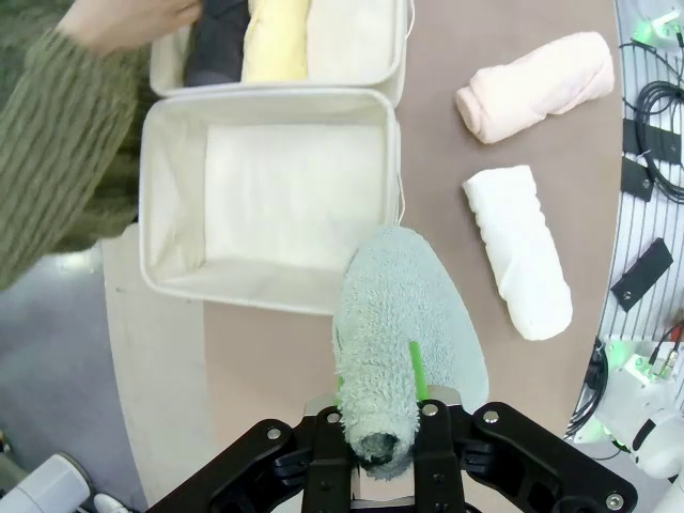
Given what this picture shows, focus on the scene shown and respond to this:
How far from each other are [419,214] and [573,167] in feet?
0.740

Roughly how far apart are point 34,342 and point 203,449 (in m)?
1.346

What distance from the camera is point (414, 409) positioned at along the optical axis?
10.6 cm

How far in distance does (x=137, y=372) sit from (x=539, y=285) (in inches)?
73.25

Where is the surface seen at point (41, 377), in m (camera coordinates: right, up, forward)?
(-1.983, -0.781, 1.944)

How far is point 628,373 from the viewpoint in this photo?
56.8 centimetres

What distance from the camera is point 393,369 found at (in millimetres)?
122

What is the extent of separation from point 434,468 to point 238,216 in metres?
0.487

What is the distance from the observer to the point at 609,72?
34.6 centimetres

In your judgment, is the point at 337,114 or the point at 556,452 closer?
the point at 556,452

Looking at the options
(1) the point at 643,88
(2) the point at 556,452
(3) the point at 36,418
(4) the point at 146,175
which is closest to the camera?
(2) the point at 556,452

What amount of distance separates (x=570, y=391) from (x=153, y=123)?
68.3cm

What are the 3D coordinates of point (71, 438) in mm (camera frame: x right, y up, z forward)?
(-1840, -1224, 1998)

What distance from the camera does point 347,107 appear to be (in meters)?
0.397

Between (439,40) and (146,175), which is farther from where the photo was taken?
(439,40)

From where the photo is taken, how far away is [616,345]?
59.9 centimetres

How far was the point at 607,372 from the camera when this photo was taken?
1.930 ft

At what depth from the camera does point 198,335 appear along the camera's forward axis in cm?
157.5

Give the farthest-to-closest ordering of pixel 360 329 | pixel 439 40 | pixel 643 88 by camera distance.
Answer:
pixel 643 88, pixel 439 40, pixel 360 329

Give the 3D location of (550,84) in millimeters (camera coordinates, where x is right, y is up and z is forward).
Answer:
(240, 199, 363)

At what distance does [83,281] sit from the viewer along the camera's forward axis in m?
1.687

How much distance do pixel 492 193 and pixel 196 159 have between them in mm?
380

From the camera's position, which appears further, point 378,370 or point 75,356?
point 75,356
